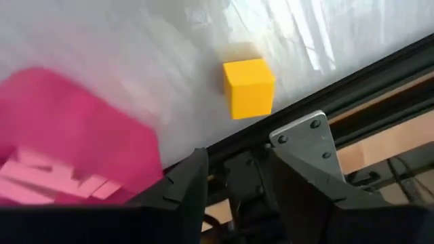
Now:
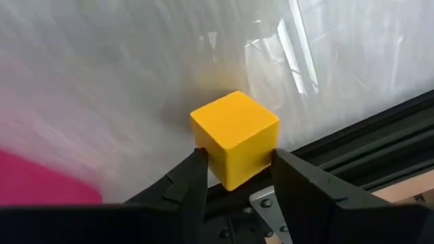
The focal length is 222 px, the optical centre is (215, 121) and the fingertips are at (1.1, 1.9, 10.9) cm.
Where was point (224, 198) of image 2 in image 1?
[251, 137]
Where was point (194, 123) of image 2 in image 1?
[223, 70]
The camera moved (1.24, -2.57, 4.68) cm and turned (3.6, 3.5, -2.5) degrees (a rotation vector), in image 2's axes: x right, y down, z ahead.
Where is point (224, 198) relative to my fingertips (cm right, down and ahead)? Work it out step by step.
Match in image 1: (251, 137)
Lens distortion: small
With the camera's turn undone = (251, 137) rotated by (-3.6, -3.5, 2.5) degrees = (236, 152)
Disparity in y = 152 - 198 = -46 px
Pixels from centre = 152 - 121 = 31 px
Depth = (focal length * move down - pixels from centre * move ahead) / disparity = (222 * (-2.57) - 31 * 4.68) / (-46) = (-570.54 - 145.08) / (-46) = -715.62 / (-46) = 15.6 cm
Right of the camera = (x - centre x) * depth / focal length = (224 - 215) * 15.6 / 222 = 0.6 cm
Down from the camera = (y - centre y) * depth / focal length = (198 - 121) * 15.6 / 222 = 5.4 cm
Offset = (right, down, depth) - fingertips = (0.6, 5.4, 15.6) - (1.1, 1.9, 10.9) = (-0.5, 3.5, 4.7) cm
Would closing now pinch that exact spot? no
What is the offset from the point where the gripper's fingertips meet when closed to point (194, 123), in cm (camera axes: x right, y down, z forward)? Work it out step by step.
Match in image 1: (223, 70)
Lens distortion: small
With the camera's turn undone = (223, 70) rotated by (-3.6, -3.5, 2.5) degrees = (211, 85)
Disparity in y = 85 - 123 = -38 px
Pixels from centre = 85 - 121 = -36 px
Depth = (focal length * move down - pixels from centre * move ahead) / disparity = (222 * (-2.57) - (-36) * 4.68) / (-38) = (-570.54 - (-168.48)) / (-38) = -402.06 / (-38) = 10.6 cm
Right of the camera = (x - centre x) * depth / focal length = (194 - 215) * 10.6 / 222 = -1.0 cm
Down from the camera = (y - centre y) * depth / focal length = (123 - 121) * 10.6 / 222 = 0.1 cm
Offset = (right, down, depth) - fingertips = (-1.0, 0.1, 10.6) - (1.1, 1.9, 10.9) = (-2.1, -1.8, -0.3) cm
Would closing now pinch that exact spot? maybe
